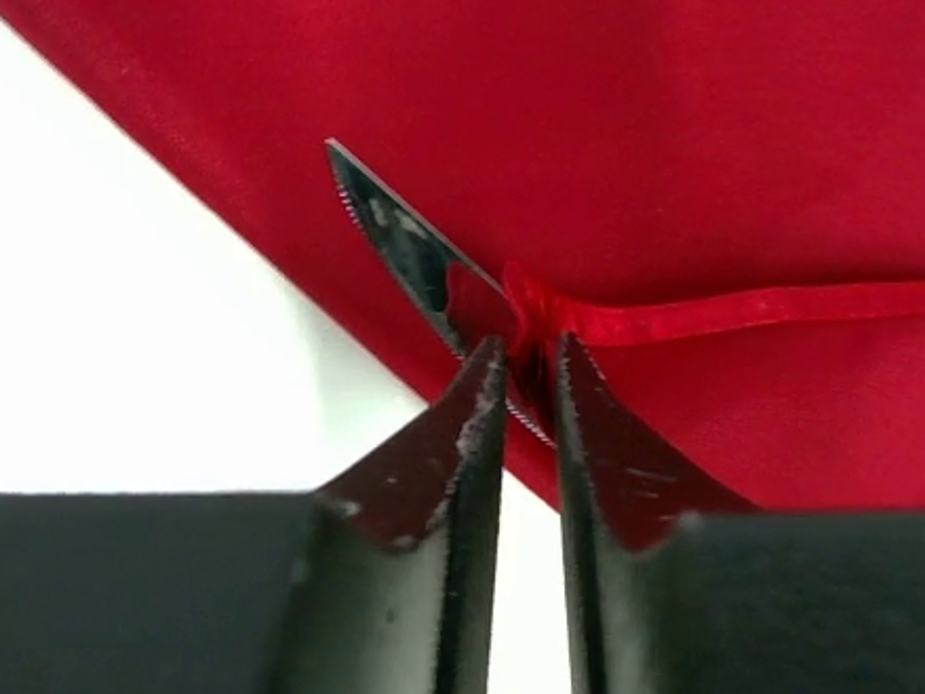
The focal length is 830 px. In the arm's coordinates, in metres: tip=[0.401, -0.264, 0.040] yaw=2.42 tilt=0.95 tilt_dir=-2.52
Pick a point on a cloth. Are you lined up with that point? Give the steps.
Cloth: at (685, 17)
Spot straight below the gripper: (501, 345)
Offset right in the image ≈ 0.043 m
Offset up in the image ≈ 0.070 m
Image right, in the arm's axes = (cos(yaw), sin(yaw)) = (cos(2.42), sin(2.42)) = (-0.751, 0.661)
Image up, in the arm's axes = (-sin(yaw), cos(yaw)) = (-0.661, -0.751)
Move = offset right × image right + offset up × image up = 0.043 × (-0.751, 0.661) + 0.070 × (-0.661, -0.751) = (-0.079, -0.024) m
Target = tip + move = (0.401, -0.264) + (-0.079, -0.024) = (0.322, -0.288) m
Distance to move = √((-0.079)² + (-0.024)²) = 0.083 m
Lined up (within 0.02 m)? 0.083 ≥ 0.02, so no
